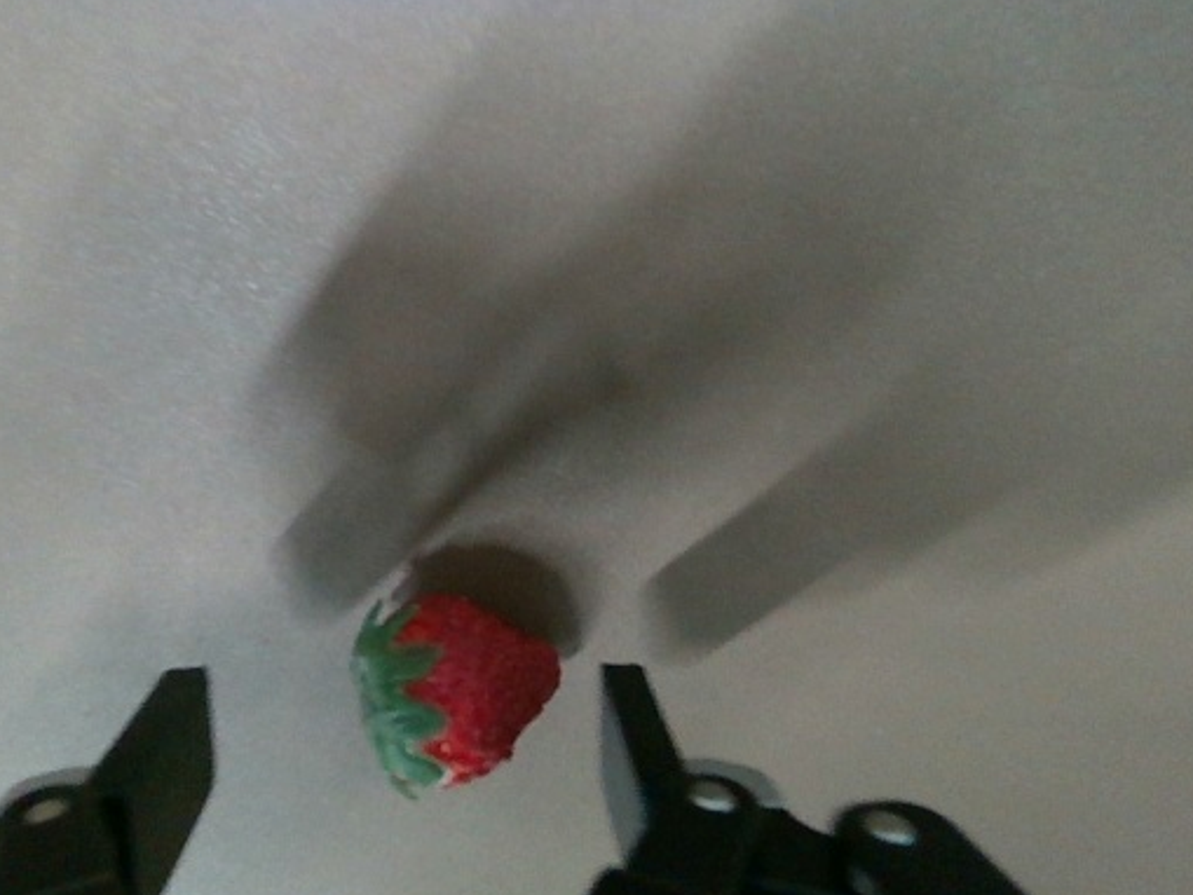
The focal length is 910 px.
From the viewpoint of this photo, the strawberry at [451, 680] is 15.4 cm away.
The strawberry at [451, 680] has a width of 3.6 cm.
